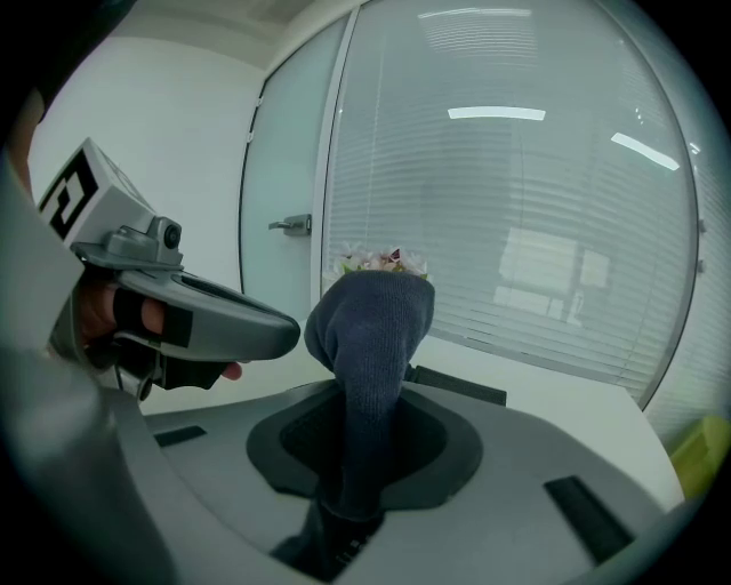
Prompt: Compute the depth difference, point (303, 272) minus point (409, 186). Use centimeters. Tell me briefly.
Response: by 28.4 cm

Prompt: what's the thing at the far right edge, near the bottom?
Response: It's a yellow-green object, only partly in view, so I can't tell exactly what it is.

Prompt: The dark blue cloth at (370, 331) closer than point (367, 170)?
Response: Yes

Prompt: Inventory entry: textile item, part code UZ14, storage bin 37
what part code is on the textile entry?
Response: The part code is UZ14.

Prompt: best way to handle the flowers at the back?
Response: Gently, without crushing the petals.

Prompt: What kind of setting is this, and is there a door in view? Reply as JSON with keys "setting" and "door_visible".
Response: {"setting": "indoor room, looks like an office", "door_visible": true}

